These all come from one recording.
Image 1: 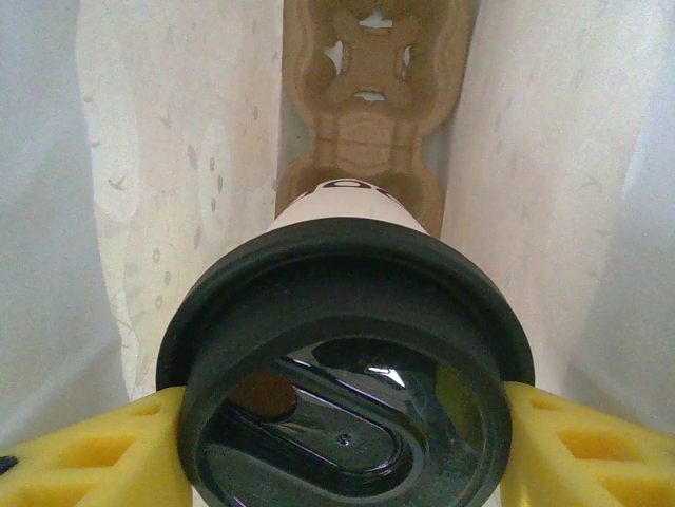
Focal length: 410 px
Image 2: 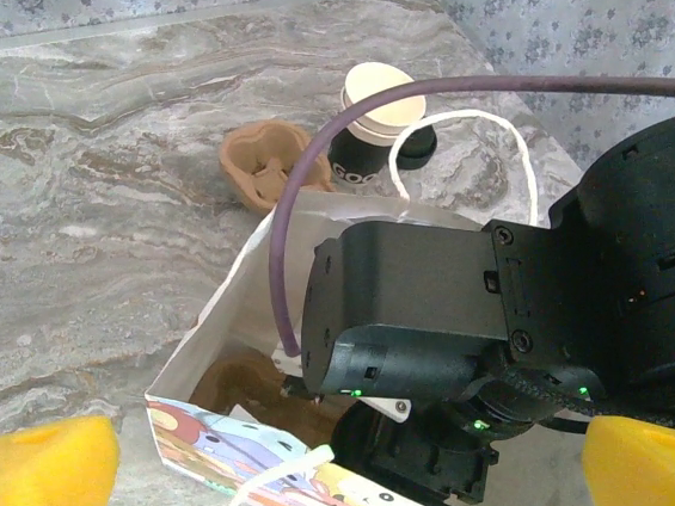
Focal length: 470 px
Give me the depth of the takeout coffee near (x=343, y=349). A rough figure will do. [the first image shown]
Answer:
0.07 m.
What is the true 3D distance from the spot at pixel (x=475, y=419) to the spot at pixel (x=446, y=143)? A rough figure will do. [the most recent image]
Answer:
0.52 m.
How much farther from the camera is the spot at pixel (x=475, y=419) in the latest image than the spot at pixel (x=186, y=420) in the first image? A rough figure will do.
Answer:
0.14 m.
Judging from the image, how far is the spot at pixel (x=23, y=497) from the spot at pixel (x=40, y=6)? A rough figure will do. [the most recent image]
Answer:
0.66 m.
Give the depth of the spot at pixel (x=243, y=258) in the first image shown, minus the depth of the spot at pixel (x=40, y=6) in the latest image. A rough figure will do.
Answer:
-0.48 m.
